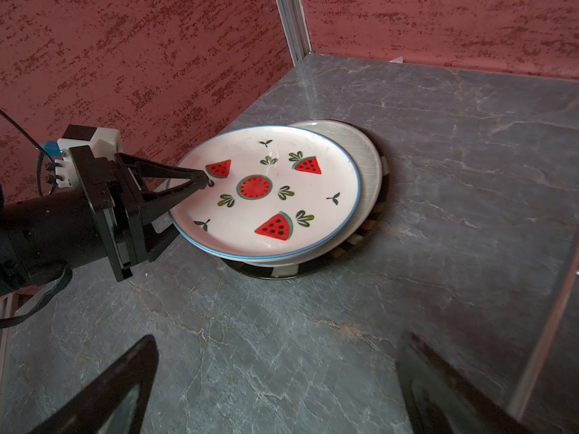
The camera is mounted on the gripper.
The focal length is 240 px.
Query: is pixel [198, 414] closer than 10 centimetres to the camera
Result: no
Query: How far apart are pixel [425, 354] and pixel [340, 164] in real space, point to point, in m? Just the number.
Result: 0.215
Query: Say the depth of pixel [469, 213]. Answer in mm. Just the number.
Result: 240
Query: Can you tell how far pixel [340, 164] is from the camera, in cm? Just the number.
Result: 27.6
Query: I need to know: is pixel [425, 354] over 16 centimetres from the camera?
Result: no
